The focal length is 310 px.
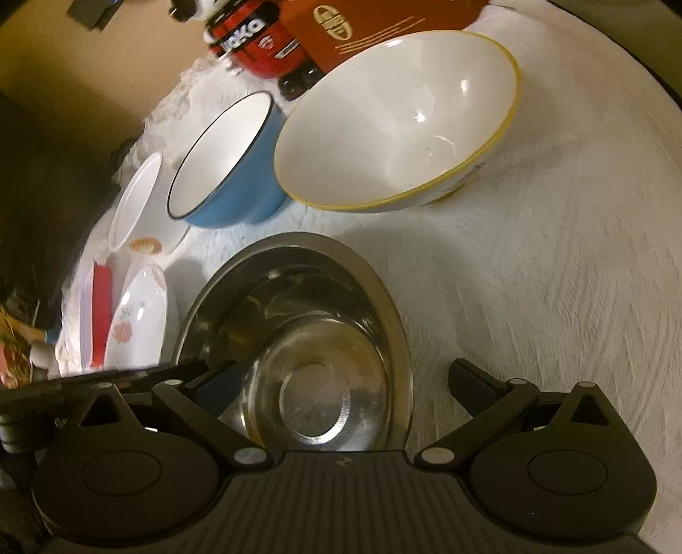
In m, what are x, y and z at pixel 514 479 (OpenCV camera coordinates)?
(0.032, 0.036, 0.045)

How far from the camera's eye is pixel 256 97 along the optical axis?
0.250 m

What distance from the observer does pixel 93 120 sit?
0.413 metres

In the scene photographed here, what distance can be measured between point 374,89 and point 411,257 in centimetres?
12.3

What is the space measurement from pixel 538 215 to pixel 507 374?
0.286ft

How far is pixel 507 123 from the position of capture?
104mm

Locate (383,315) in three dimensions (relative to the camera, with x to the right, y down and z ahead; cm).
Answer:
(1.4, 1.1, 10.8)

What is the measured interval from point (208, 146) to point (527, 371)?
338 mm

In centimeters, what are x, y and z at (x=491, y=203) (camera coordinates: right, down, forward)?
(8.7, -4.7, 16.8)

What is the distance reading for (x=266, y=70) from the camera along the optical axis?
29.6 centimetres

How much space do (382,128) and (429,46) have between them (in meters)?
0.072

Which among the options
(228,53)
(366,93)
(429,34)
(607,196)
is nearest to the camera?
(607,196)

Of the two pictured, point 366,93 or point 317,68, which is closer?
point 366,93

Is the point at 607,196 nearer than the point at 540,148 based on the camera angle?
Yes

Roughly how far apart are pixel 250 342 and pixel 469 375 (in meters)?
0.113

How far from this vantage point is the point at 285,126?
19.6 cm

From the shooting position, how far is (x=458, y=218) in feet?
0.580

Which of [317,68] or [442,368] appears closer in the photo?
[442,368]

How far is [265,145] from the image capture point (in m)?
0.214

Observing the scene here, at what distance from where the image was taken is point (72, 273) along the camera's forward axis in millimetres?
638

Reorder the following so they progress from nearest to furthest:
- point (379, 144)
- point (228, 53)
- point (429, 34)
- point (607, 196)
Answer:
point (607, 196) → point (429, 34) → point (379, 144) → point (228, 53)

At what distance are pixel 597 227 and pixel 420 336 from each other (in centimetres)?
11.6

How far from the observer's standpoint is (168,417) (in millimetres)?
69
